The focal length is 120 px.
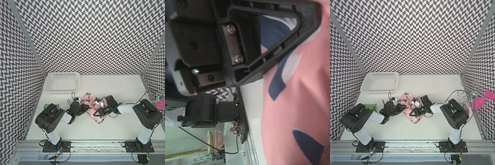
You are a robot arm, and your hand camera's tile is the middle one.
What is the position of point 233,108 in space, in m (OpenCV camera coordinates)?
(-0.041, 0.079, 0.417)

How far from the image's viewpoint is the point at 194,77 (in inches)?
4.58

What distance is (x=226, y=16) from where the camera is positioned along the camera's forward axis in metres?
0.109

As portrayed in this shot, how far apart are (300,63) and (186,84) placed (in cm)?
9.2

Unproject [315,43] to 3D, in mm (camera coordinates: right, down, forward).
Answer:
(34, -18, 56)

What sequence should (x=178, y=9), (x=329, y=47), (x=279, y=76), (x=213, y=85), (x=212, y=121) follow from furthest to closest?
(x=212, y=121)
(x=213, y=85)
(x=178, y=9)
(x=279, y=76)
(x=329, y=47)

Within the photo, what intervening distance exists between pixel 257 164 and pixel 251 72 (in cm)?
24.5

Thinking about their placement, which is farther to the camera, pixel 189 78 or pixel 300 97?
pixel 189 78

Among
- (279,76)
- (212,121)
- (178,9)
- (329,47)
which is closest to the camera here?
(329,47)

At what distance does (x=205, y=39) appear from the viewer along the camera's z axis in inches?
4.41

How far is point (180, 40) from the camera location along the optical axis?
10.7 cm

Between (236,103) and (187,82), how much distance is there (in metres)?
0.311

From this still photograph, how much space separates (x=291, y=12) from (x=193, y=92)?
9.5cm

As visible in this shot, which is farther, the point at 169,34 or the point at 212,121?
the point at 212,121

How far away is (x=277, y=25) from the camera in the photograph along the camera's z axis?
3.29 inches

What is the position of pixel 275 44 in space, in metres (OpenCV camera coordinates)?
(0.019, -0.024, 0.083)

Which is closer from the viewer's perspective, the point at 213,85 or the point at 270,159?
the point at 270,159

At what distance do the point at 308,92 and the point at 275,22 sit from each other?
0.052 meters

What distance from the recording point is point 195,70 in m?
0.115

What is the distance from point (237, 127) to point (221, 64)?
33.3cm

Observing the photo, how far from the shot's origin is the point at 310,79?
56 mm

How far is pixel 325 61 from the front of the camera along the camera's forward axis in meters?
0.052

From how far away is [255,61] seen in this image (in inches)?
3.73
